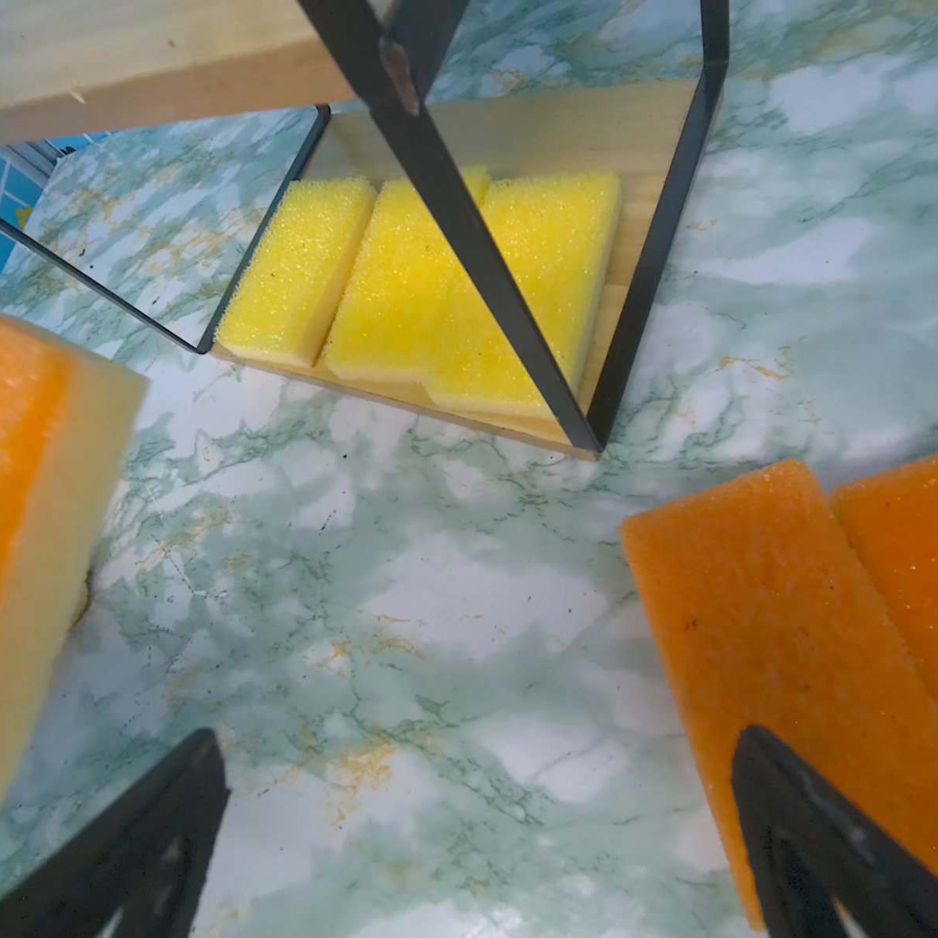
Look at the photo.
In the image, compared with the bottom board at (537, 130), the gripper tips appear lower.
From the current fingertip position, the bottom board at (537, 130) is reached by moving 3.9 cm to the right, 10.9 cm up and 29.2 cm forward.
